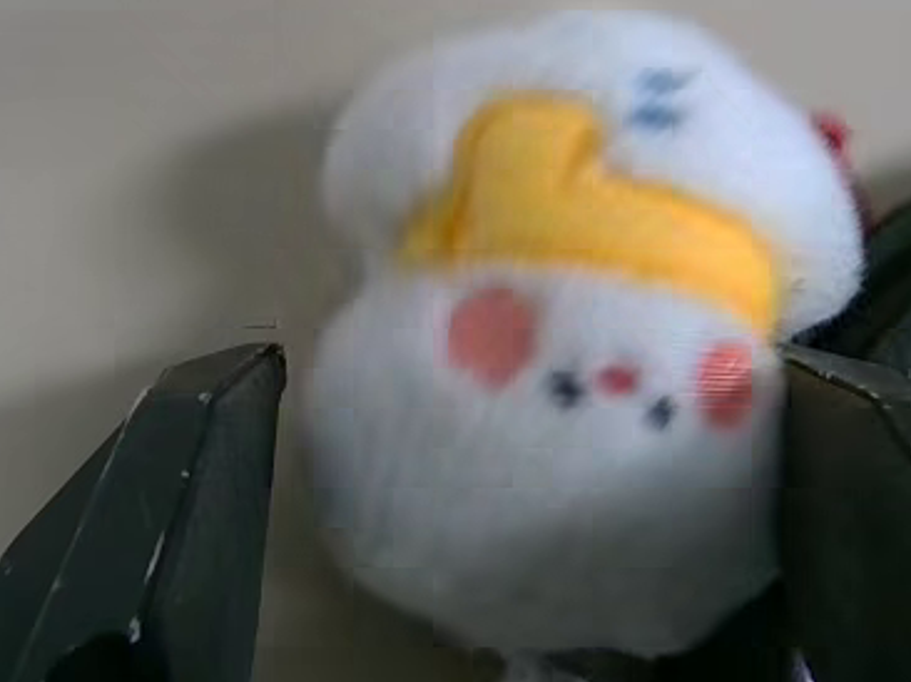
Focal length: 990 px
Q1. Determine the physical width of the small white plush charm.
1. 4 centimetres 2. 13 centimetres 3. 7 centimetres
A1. 1.

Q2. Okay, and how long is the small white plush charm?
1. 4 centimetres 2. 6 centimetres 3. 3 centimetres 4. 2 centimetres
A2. 2.

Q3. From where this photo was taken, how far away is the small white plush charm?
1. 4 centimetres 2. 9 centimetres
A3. 2.

